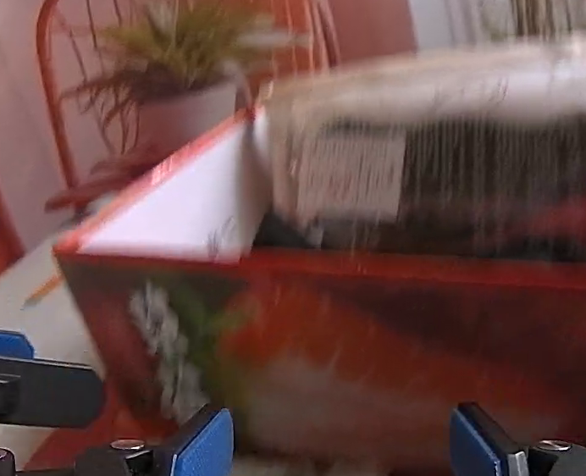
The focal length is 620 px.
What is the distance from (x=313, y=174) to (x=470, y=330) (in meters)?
0.229

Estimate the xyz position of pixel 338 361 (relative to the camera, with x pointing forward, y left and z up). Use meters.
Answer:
(0.237, -0.017, -0.047)

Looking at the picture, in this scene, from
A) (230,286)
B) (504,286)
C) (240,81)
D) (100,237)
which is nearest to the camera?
(504,286)

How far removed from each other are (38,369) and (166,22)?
73.9 centimetres

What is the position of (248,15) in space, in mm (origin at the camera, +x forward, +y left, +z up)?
(828, 63, 303)

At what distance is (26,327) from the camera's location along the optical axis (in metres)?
0.516

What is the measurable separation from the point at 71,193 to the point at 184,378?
710 millimetres

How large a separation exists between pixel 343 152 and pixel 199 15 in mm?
513

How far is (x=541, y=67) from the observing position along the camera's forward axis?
0.341 m

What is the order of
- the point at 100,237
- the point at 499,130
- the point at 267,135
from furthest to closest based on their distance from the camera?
the point at 267,135, the point at 499,130, the point at 100,237

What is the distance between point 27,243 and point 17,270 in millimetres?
345

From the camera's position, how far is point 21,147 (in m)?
0.887

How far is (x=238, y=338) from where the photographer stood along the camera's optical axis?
259mm

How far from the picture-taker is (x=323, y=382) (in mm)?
248

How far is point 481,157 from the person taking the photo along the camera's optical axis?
354 millimetres

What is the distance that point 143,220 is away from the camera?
348 millimetres

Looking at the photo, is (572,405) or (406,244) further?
(406,244)

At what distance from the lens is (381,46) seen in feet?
2.805

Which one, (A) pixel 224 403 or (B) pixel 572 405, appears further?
(A) pixel 224 403

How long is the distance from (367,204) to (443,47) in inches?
21.72

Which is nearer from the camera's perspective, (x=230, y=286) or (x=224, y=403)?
(x=230, y=286)

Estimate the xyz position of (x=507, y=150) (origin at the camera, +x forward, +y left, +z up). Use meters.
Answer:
(0.345, -0.122, 0.051)

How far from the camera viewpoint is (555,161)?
331mm
